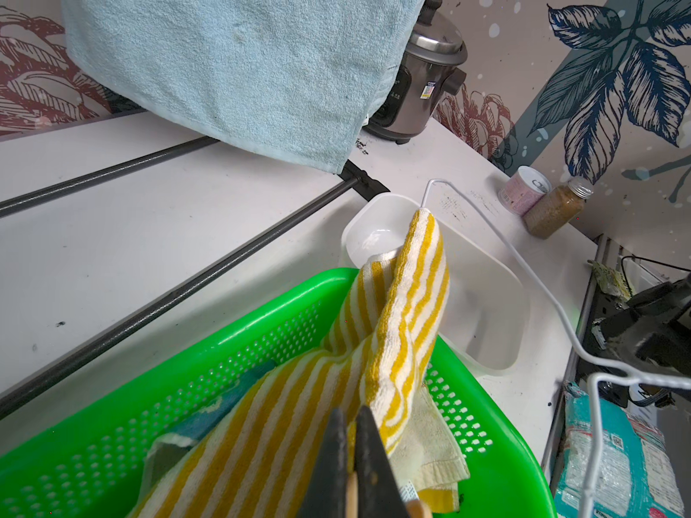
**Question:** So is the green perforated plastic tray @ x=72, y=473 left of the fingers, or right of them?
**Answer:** Left for the green perforated plastic tray @ x=72, y=473.

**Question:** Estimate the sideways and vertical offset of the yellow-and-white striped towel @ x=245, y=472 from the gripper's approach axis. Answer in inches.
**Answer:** It's 2.4 inches left and 3.7 inches down in the gripper's frame.

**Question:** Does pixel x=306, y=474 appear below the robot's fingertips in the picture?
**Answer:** Yes.

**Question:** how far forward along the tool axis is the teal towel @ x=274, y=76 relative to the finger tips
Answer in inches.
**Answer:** It's 12.4 inches.

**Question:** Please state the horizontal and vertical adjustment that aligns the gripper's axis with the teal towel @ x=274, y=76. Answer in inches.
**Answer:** The sideways and vertical offset from the gripper's axis to the teal towel @ x=274, y=76 is 3.3 inches left and 4.2 inches up.

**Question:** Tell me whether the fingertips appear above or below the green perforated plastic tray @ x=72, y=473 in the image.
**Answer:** In the image, the fingertips are above the green perforated plastic tray @ x=72, y=473.

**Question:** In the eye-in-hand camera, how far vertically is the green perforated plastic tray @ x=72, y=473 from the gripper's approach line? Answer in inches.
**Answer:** 4.0 inches down in the tool frame.

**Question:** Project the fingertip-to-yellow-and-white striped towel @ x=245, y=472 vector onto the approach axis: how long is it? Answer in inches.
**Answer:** Roughly 1.4 inches ahead of the tips.

